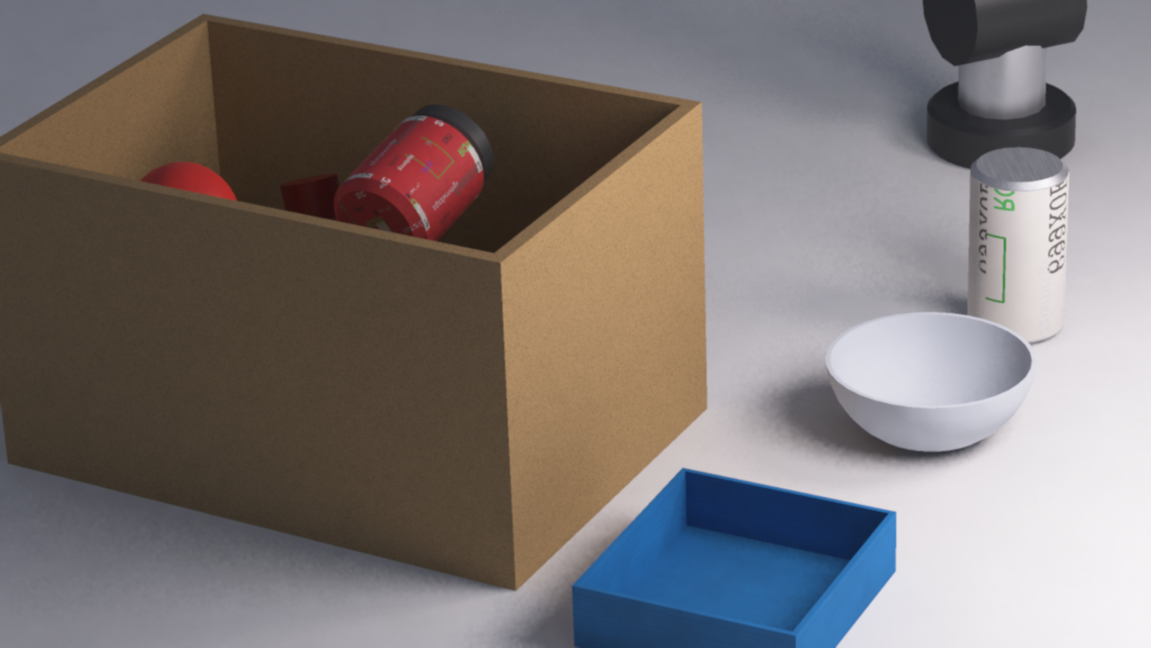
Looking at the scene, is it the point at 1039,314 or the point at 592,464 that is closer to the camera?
the point at 592,464

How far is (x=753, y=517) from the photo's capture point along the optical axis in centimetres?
217.0

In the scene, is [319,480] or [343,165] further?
[343,165]

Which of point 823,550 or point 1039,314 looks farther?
point 1039,314

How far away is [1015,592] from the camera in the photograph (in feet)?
6.95

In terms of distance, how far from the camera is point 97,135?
230.8cm

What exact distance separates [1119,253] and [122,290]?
2.470 ft

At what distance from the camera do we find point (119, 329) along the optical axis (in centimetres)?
220.7

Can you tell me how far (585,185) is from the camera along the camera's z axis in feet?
7.00

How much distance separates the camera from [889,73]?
9.338ft

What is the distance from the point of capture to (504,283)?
204.9 cm

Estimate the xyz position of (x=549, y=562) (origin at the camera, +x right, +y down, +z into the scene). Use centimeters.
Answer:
(-1.6, 14.6, 216.7)

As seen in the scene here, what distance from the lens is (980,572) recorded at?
213.9cm

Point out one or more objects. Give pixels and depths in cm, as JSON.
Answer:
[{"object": "can", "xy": [1019, 241], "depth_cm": 236.8}, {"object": "jar", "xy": [418, 175], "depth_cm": 222.0}]

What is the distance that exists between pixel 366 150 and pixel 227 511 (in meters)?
0.29

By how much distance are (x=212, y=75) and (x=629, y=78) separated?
0.53 m

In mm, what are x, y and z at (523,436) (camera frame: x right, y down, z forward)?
(-31, 67, 2108)

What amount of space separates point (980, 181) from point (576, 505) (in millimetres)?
383
